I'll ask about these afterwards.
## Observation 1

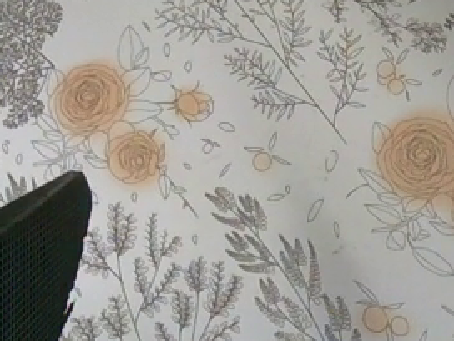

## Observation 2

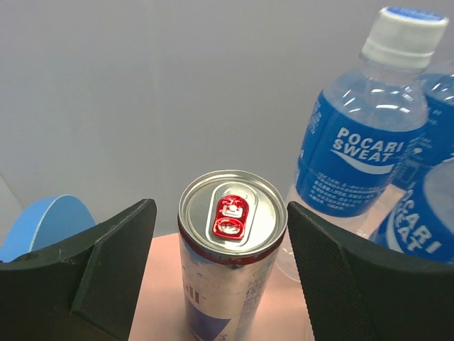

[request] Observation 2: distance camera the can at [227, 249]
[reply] Approximately 11.7 cm.
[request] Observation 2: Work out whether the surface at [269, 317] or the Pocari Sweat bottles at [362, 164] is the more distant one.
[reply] The surface at [269, 317].
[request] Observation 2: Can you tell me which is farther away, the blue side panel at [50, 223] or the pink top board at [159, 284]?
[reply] The pink top board.
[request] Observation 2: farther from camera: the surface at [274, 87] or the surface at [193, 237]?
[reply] The surface at [274, 87].
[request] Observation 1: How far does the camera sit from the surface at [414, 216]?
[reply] Approximately 30.1 cm.
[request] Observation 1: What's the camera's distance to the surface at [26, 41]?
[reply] Approximately 36.2 cm.
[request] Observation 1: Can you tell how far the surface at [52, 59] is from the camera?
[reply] Approximately 35.6 cm.
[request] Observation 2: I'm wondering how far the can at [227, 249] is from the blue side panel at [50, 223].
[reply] Approximately 8.7 cm.
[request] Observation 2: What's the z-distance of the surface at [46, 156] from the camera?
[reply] Approximately 59.8 cm.
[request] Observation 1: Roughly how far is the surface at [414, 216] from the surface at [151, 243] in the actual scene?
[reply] Approximately 12.5 cm.
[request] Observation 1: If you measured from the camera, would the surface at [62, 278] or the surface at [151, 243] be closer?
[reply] The surface at [62, 278].
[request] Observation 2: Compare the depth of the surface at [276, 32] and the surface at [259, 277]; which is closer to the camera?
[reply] The surface at [259, 277].
